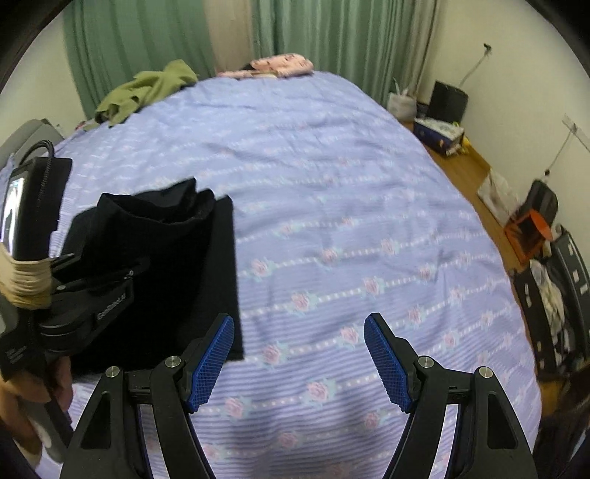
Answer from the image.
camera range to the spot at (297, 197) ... 323 millimetres.
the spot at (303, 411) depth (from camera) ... 177 millimetres.
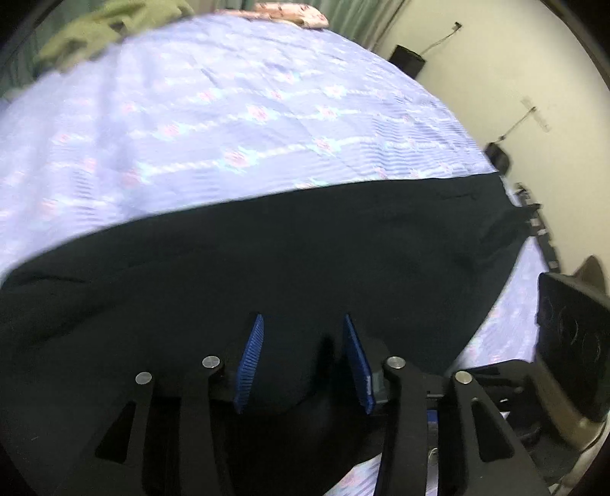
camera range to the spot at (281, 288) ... 131 millimetres.
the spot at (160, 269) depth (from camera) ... 116 millimetres.
